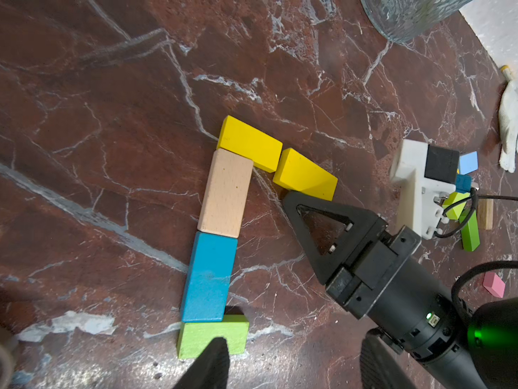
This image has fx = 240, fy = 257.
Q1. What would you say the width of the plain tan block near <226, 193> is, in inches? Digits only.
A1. 1.2

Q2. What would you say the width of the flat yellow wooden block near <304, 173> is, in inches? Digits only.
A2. 1.1

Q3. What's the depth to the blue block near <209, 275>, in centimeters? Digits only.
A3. 17.7

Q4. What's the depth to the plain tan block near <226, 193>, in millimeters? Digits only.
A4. 182

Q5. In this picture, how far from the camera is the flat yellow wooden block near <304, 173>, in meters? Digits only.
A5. 0.219

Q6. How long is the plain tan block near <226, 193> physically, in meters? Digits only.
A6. 0.059

